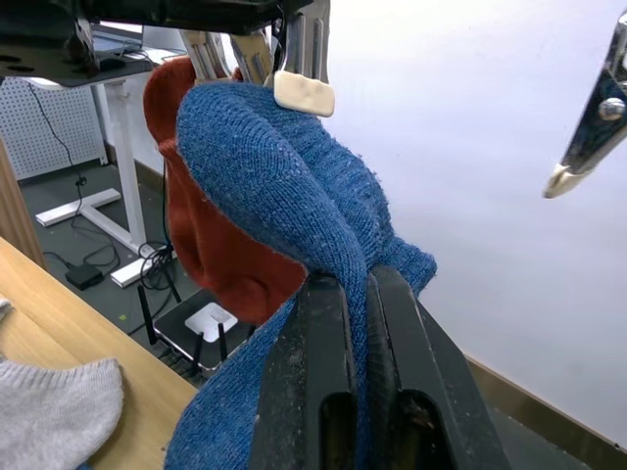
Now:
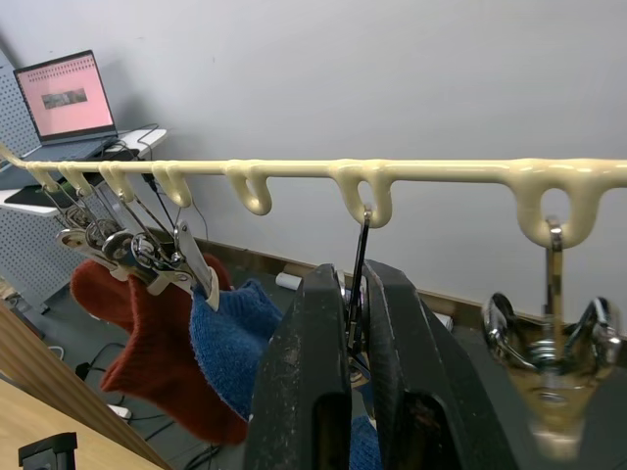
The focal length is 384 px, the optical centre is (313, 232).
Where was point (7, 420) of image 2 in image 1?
out of view
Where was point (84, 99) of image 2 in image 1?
out of view
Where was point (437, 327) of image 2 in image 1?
on the gripper
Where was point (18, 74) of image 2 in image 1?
out of view
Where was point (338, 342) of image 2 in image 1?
on the gripper
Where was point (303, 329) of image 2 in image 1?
on the gripper
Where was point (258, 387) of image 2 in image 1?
on the gripper
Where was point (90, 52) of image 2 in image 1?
out of view
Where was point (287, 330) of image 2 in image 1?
on the gripper
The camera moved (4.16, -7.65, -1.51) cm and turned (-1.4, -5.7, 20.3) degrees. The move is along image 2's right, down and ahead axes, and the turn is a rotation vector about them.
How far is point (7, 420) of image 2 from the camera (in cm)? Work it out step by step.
In image 1: out of view, so can't triangulate
Depth ~ 38.8 cm
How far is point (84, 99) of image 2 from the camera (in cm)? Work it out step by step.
In image 1: out of view, so can't triangulate
Depth ~ 107.1 cm
